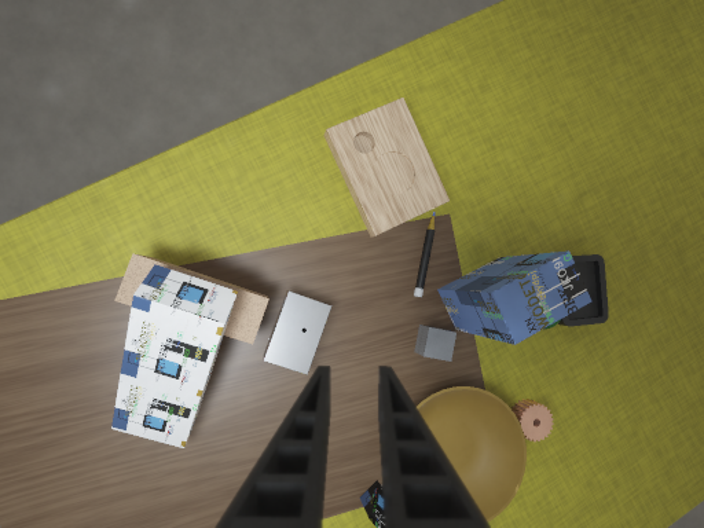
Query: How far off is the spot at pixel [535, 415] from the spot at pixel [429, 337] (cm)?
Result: Approximately 15.1 cm
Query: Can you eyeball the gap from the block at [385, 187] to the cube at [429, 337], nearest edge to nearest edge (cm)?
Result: Approximately 10.7 cm
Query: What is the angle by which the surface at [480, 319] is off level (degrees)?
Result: Approximately 90°
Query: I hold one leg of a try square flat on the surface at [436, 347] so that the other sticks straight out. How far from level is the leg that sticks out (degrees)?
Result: Approximately 90°
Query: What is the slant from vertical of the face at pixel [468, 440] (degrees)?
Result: Approximately 90°
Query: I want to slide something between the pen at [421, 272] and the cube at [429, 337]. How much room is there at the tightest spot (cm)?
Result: Approximately 2.9 cm
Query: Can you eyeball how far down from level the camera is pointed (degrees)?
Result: Approximately 79°
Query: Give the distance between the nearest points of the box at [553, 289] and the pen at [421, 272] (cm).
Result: Approximately 1.7 cm
